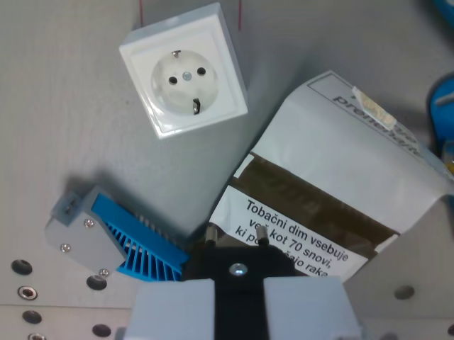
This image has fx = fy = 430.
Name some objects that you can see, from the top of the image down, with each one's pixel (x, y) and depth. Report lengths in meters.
- white power socket: [184, 69], 0.267 m
- blue plastic tool: [150, 257], 0.339 m

